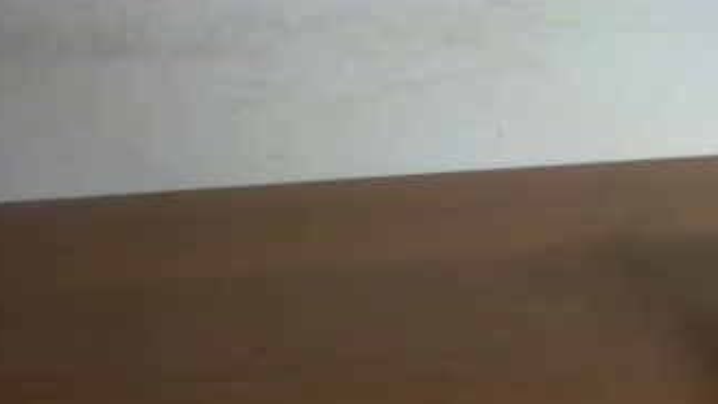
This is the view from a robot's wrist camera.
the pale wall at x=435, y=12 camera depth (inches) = 23.0
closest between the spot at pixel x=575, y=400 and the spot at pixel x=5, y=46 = spot at pixel x=575, y=400
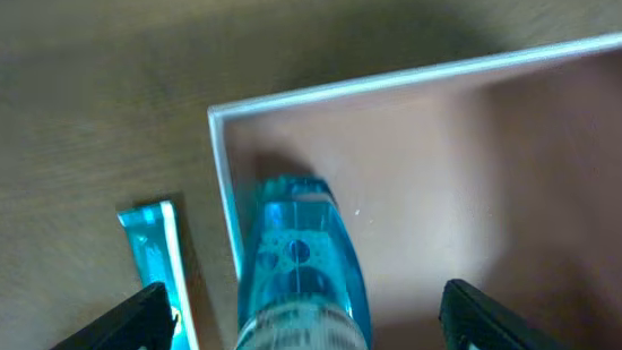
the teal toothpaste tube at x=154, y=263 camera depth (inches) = 9.0
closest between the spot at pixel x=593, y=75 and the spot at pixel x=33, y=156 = spot at pixel x=593, y=75
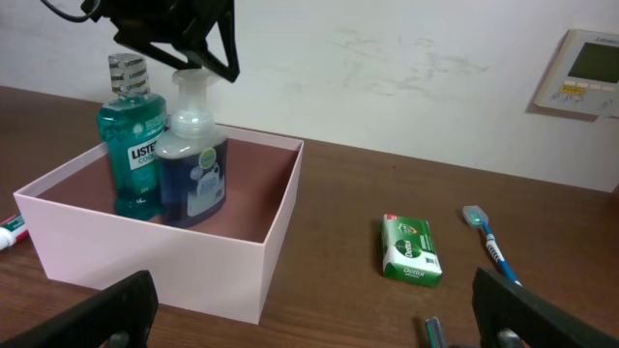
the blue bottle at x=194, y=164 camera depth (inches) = 12.7
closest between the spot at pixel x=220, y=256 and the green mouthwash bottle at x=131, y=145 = spot at pixel x=220, y=256
